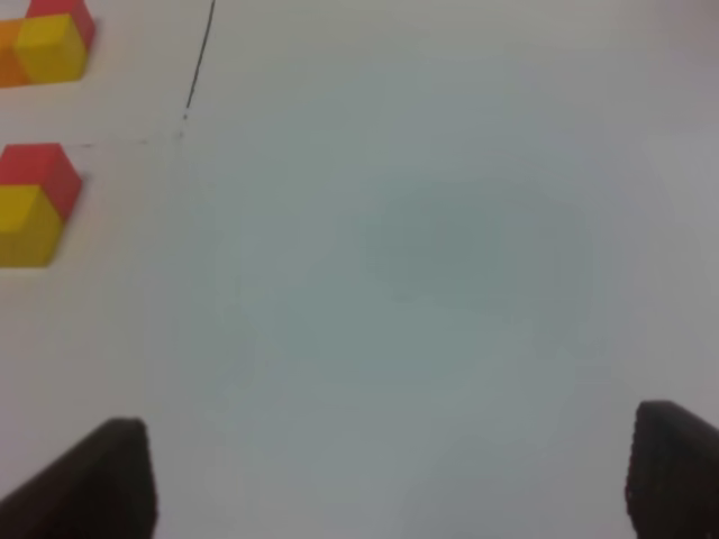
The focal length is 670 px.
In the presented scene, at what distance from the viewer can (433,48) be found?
590mm

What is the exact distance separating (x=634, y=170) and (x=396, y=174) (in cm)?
16.7

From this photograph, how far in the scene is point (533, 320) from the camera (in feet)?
1.34

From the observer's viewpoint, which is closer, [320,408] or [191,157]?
[320,408]

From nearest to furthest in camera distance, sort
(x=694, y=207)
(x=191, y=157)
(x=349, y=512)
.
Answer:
(x=349, y=512), (x=694, y=207), (x=191, y=157)

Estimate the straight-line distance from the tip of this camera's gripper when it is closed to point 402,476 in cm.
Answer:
24.9

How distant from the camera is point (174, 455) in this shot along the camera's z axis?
374 millimetres

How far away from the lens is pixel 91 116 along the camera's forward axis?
0.57 meters

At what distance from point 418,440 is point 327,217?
17.8 centimetres

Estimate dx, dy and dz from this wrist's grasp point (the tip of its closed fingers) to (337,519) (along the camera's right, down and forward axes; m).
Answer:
(-0.015, 0.094, 0.225)

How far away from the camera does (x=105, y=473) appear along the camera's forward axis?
0.10 meters

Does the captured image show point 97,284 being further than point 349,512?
Yes

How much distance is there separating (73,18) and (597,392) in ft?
1.75

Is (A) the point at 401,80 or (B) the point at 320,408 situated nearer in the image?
(B) the point at 320,408

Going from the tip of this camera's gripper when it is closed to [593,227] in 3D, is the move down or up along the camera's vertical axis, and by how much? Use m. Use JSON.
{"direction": "up", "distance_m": 0.061}

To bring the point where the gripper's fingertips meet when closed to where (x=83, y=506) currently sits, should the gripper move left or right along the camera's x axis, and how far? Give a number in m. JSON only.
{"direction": "left", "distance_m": 0.042}

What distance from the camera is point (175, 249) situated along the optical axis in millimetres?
469

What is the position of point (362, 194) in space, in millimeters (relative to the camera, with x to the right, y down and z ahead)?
(4, -57, 488)

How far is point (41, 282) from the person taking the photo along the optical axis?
461mm

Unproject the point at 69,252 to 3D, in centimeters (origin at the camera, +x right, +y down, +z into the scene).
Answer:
(-20.1, -1.5, 47.6)

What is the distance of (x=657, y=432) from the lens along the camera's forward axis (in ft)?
0.35

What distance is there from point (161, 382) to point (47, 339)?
3.38 inches

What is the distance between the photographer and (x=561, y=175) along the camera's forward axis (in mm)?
482

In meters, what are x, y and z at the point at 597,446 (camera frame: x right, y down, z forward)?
(0.126, 0.090, 0.357)

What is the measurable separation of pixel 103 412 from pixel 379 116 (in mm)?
301

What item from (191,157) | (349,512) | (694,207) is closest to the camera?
(349,512)

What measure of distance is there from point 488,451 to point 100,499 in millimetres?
289
